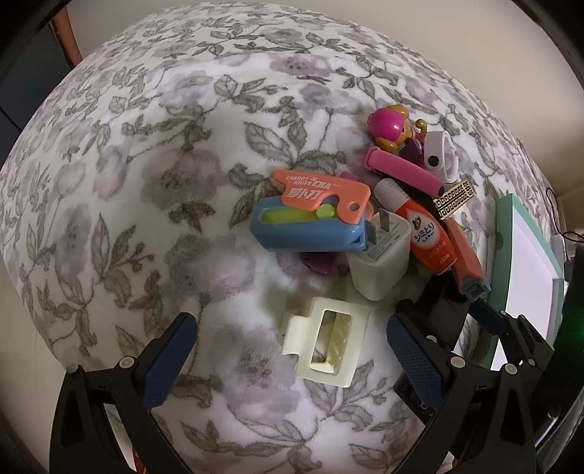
How much farther off is the point at (274, 93) than the point at (339, 310) in centimeters? Roughly is fine. -> About 6 centimeters.
How far from the camera would you say the point at (280, 357) is in centimeters? Roughly is fine. -> About 14 centimeters.
What's the camera's distance to the point at (136, 236) in centimeters? Roughly is fine. -> About 14 centimeters.
